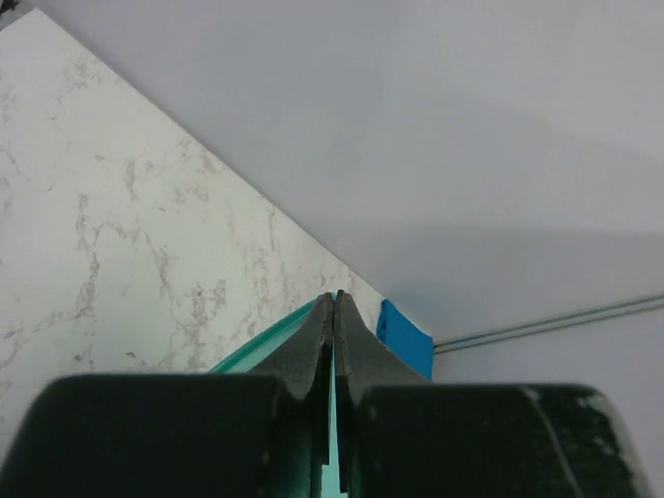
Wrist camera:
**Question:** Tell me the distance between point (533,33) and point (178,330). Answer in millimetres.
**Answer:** The real-world distance between point (533,33) and point (178,330) is approximately 639 mm.

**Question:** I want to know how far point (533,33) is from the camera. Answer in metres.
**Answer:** Looking through the camera, point (533,33) is about 0.531 m away.

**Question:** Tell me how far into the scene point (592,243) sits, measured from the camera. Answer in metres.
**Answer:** The depth of point (592,243) is 0.808 m.

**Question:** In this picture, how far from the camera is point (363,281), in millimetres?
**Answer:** The distance between the lens and point (363,281) is 1010 mm.

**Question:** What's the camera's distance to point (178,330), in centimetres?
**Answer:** Point (178,330) has a depth from the camera of 59.2 cm.

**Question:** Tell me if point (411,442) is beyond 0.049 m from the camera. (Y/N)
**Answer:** N

